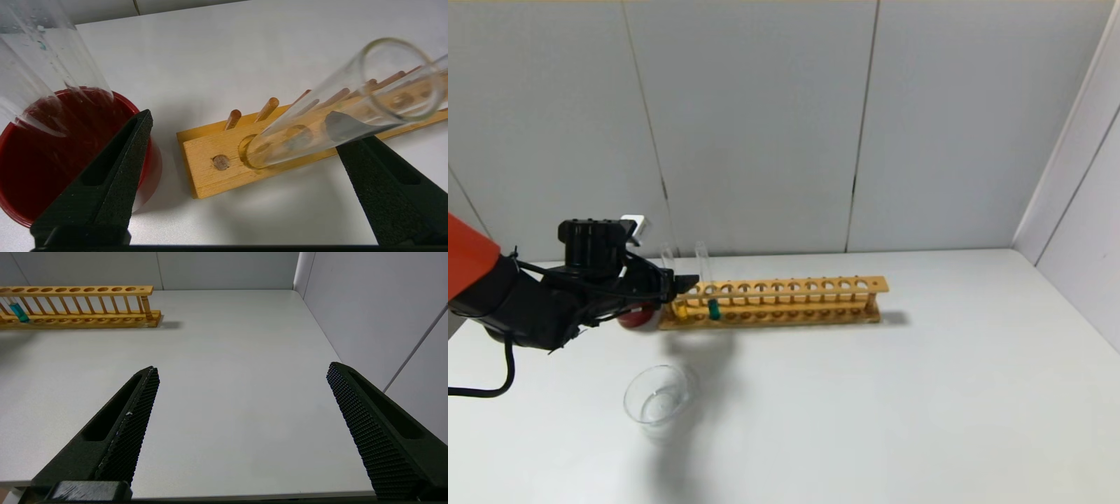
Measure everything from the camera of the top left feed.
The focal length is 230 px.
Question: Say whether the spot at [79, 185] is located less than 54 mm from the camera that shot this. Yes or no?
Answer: No

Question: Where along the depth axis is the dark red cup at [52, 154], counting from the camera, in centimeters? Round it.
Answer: About 14 cm

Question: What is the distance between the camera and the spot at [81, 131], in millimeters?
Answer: About 136 mm

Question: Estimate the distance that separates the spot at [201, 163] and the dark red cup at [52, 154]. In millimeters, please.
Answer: About 95 mm

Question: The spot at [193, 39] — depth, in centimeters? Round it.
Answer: About 26 cm

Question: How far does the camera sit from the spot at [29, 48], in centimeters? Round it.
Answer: About 9 cm

